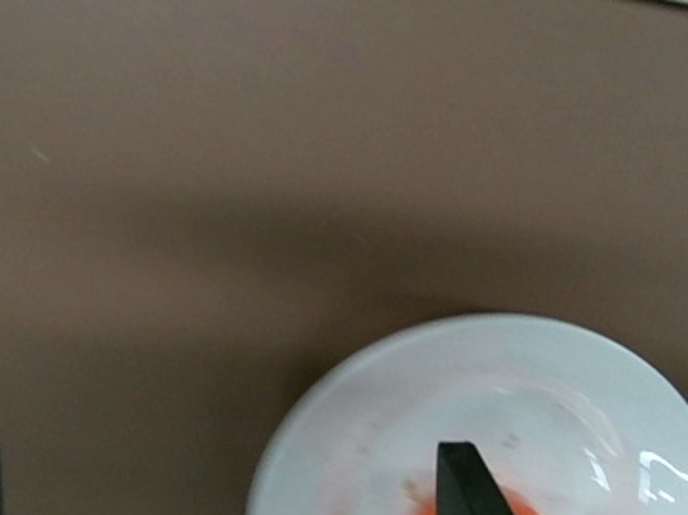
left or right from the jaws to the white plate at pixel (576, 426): right
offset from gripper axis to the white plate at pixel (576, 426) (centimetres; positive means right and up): (16.3, -7.8)
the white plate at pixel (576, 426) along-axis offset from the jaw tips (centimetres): 19.4
